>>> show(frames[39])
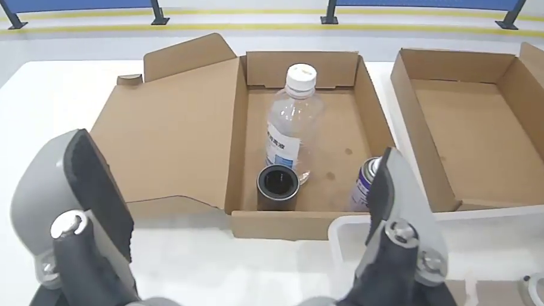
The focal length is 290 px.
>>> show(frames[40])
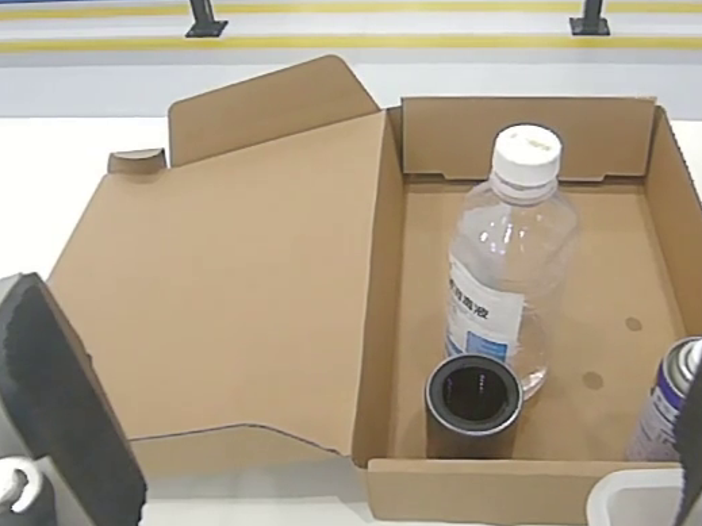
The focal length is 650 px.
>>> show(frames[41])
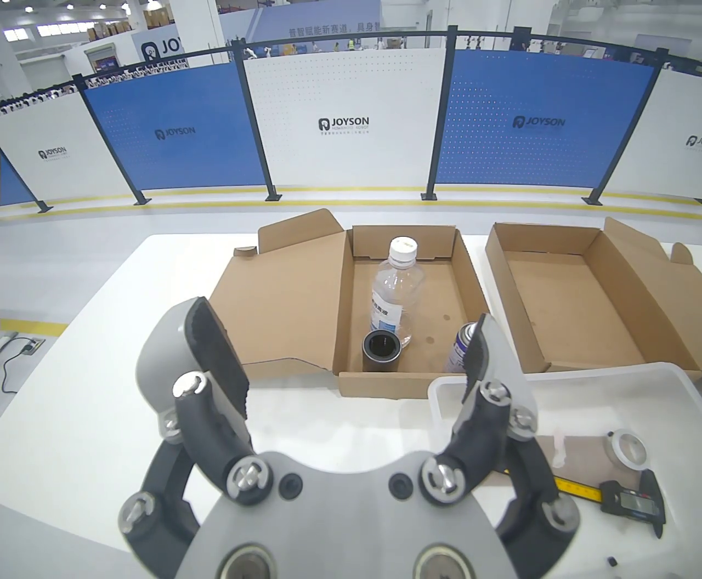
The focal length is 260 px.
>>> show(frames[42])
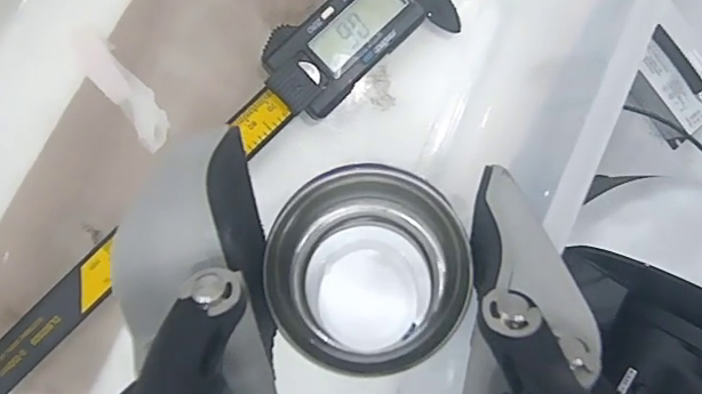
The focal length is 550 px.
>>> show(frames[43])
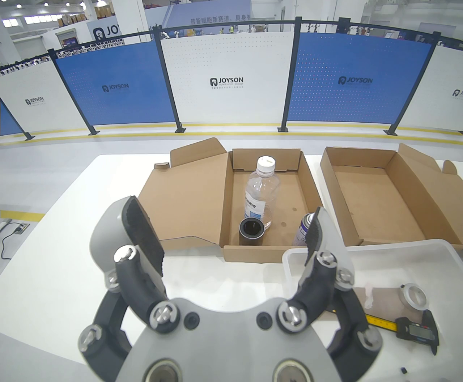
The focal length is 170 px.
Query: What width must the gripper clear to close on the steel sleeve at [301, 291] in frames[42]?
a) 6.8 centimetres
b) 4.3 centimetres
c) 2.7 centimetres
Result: b
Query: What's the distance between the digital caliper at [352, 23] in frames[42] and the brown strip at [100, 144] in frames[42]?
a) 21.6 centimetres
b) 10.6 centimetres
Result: b
